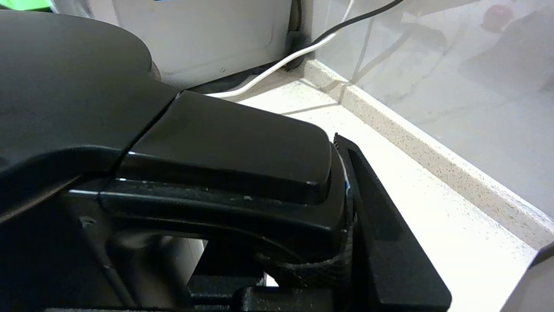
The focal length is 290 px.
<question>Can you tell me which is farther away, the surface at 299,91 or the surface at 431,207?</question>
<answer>surface at 299,91</answer>
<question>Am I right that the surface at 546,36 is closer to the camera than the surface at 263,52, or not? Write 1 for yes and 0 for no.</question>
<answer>1</answer>
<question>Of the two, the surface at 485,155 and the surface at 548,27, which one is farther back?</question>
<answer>surface at 485,155</answer>
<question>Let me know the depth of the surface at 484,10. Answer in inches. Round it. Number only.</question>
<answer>14</answer>
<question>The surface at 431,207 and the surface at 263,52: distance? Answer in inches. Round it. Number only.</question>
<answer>16</answer>
